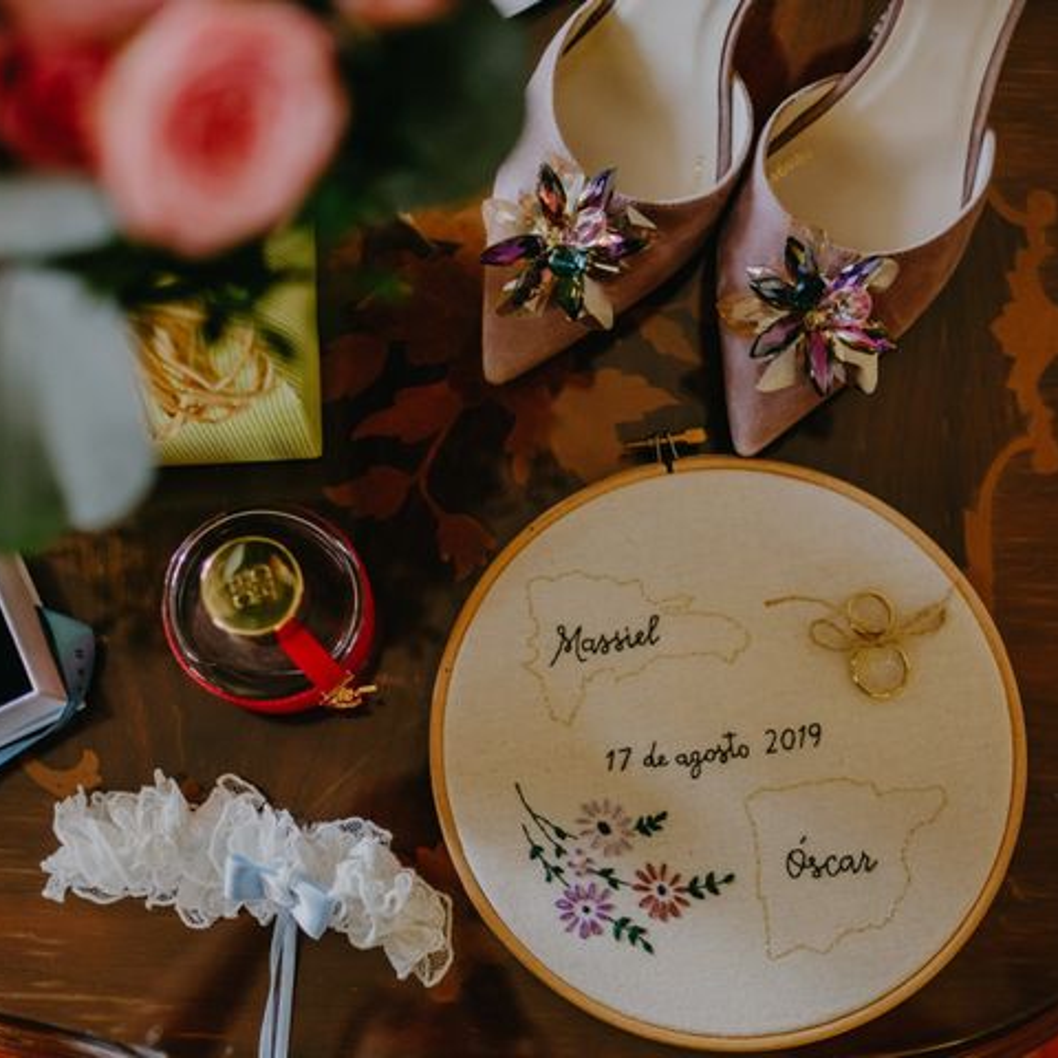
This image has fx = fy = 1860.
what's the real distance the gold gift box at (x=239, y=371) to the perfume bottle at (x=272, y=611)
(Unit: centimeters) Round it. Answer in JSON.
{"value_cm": 8}
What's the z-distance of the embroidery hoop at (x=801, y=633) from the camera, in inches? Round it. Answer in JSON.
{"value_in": 25}
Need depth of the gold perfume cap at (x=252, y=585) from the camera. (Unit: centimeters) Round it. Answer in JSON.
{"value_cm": 58}
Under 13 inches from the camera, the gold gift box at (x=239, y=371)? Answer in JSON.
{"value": false}
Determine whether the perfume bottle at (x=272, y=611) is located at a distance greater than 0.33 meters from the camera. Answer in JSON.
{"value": true}
